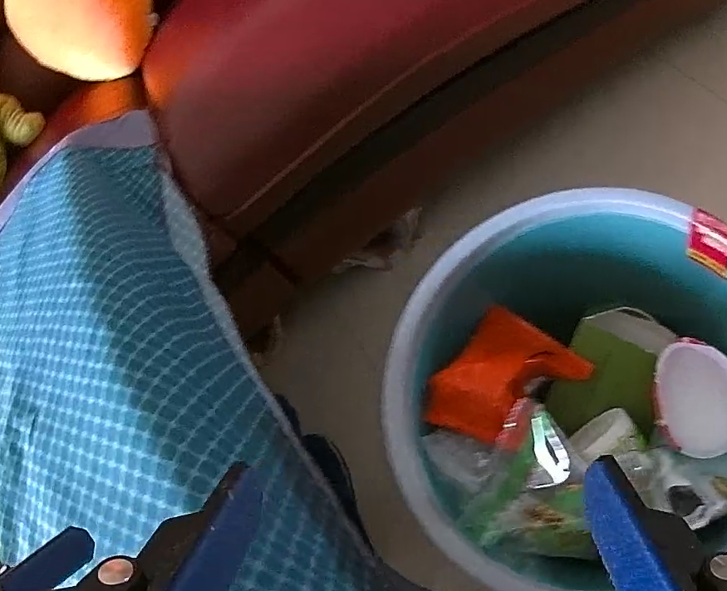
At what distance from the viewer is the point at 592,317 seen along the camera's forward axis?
29.3 centimetres

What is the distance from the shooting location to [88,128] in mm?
549

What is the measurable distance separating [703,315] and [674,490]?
136 mm

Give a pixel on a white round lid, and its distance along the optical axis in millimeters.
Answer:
[704, 398], 230 millimeters

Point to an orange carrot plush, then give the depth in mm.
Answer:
(81, 7), 644 mm

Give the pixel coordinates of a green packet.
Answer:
[531, 497]

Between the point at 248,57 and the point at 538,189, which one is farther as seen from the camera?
the point at 538,189

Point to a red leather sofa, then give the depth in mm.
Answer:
(390,7), 496 mm

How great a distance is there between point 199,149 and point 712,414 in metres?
0.522

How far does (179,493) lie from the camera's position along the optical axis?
0.770 ft

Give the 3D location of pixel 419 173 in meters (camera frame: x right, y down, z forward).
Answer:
(0.073, -0.167, 0.683)

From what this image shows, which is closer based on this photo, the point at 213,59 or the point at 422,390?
the point at 422,390

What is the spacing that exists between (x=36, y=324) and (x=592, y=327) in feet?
1.350

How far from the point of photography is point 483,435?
0.265 m

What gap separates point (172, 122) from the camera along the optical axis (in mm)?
548

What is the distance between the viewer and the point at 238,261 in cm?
62.7

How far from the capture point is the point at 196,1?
0.699m

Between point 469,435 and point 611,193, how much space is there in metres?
0.163

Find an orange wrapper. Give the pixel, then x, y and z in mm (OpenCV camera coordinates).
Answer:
(479, 381), at (63, 47, 272)

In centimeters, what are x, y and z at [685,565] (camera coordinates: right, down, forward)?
(5.3, 4.5, 6.4)

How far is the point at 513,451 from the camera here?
0.793ft

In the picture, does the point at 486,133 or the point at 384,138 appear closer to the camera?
the point at 384,138
